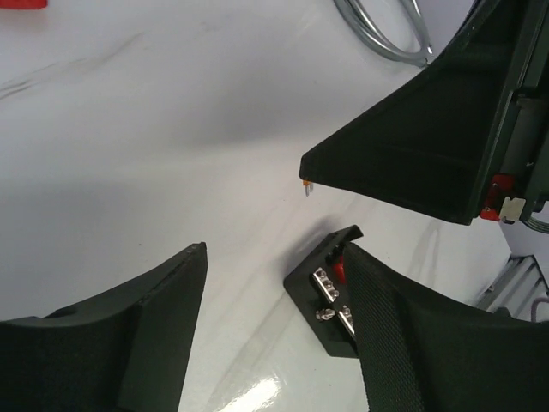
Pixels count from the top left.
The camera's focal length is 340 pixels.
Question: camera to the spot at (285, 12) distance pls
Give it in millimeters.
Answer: About 411 mm.

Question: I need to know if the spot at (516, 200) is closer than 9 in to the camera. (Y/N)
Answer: Y.

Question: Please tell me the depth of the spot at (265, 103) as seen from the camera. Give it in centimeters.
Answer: About 34.2 cm.

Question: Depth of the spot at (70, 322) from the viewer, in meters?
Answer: About 0.060 m.

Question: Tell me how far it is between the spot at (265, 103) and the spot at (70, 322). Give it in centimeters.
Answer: About 31.0 cm.

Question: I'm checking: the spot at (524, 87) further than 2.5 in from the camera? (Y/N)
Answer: Y.

